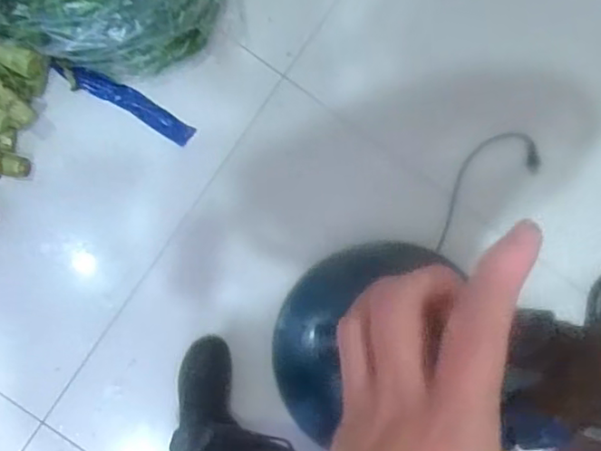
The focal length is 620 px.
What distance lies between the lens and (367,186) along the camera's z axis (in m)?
1.355

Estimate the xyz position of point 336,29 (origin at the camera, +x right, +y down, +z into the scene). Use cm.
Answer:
(6.4, -39.4, 137.0)

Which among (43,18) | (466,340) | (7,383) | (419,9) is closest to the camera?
(466,340)

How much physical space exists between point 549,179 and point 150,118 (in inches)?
32.95

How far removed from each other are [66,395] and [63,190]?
43.7 centimetres

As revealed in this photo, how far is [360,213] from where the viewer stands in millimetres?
1354

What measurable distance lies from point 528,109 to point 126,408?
103.0 centimetres

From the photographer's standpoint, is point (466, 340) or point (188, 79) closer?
point (466, 340)

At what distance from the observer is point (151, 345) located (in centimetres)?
125.5

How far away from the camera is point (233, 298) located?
1294 millimetres

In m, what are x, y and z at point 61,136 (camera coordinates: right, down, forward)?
(-0.490, -0.182, 1.243)

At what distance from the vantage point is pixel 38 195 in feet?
4.091

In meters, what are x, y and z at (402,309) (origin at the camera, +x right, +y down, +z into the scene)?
(0.041, 0.036, 0.263)

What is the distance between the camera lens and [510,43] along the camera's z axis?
4.571 feet

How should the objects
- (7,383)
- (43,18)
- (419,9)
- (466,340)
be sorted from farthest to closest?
(419,9) > (7,383) > (43,18) > (466,340)

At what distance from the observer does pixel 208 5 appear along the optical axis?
124.7 centimetres

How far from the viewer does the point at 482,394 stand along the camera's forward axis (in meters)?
0.228

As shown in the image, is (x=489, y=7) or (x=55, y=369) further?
(x=489, y=7)

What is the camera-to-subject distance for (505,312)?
233 mm

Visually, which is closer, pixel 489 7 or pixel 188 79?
pixel 188 79

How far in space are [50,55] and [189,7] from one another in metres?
0.269

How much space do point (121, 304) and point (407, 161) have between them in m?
0.666

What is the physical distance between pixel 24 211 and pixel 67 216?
9.1 cm
